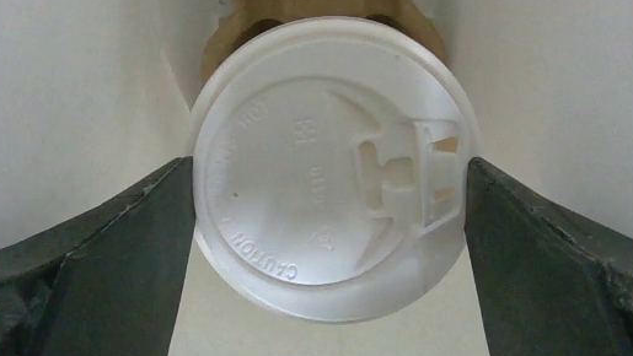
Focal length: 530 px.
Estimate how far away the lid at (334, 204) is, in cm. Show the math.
Real span ≈ 8.4 cm
Opposite edges: (334, 17), (334, 321)
Span in pixels = 321 − 17 = 304 px
Depth = focal length × real span / span in pixels = 530 × 8.4 / 304 = 14.6 cm
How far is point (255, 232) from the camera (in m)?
0.14
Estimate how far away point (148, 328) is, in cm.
10.7
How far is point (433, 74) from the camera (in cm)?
13.8
